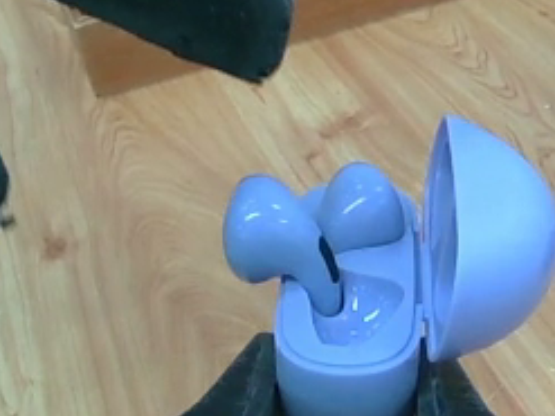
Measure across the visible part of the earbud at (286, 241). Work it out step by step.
Real size ≈ 1.7 cm
Edge pixels: (226, 214), (335, 263)
Apparent size = √((335 - 226)² + (263 - 214)²) = 120 px
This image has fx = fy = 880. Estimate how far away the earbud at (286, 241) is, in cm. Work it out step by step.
Distance from the camera = focal length × real size / apparent size = 880 × 1.7 / 120 = 12.5 cm
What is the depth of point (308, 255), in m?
0.121
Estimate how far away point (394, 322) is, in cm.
12.0
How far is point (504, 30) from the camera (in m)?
0.567
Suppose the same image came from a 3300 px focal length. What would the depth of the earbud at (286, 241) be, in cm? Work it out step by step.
Distance from the camera = focal length × real size / apparent size = 3300 × 1.7 / 120 = 46.8 cm
